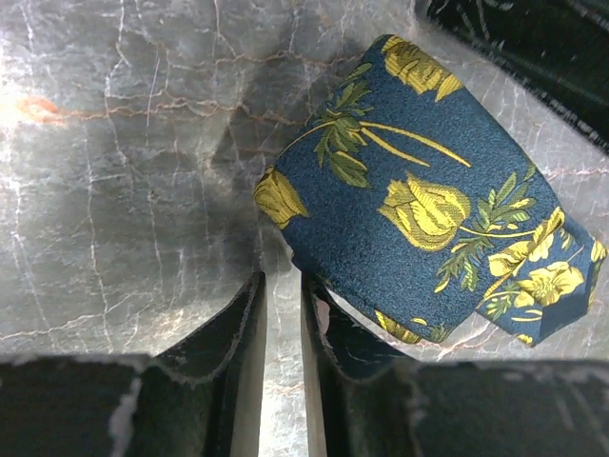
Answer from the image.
From the look of it, point (510, 245) is 0.117 m from the camera.
From the look of it, point (423, 378) is 0.033 m from the camera.
From the look of it, point (323, 69) is 0.134 m from the camera.
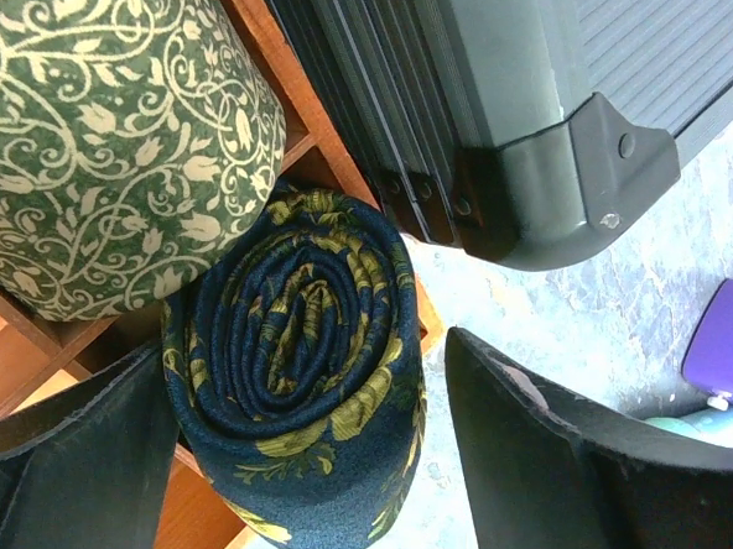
From the look of it, point (149, 176) is 0.090 m from the camera.
From the look of it, point (270, 449) is 0.110 m from the camera.
From the look of it, point (609, 179) is 0.132 m from the camera.
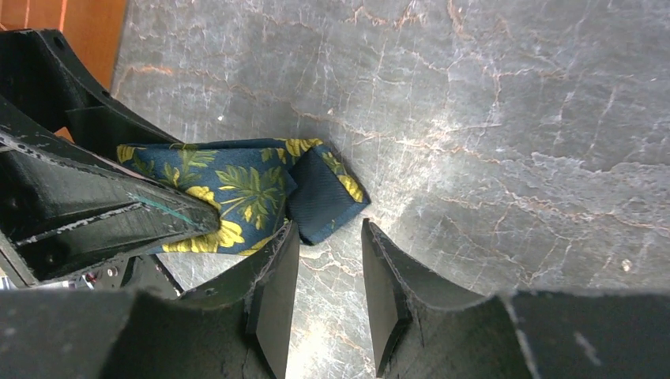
From the look of it, point (272, 344) is 0.086 m from the camera.
From the look of it, point (556, 140) is 0.155 m from the camera.
From the look of it, point (370, 120) is 0.204 m from the camera.
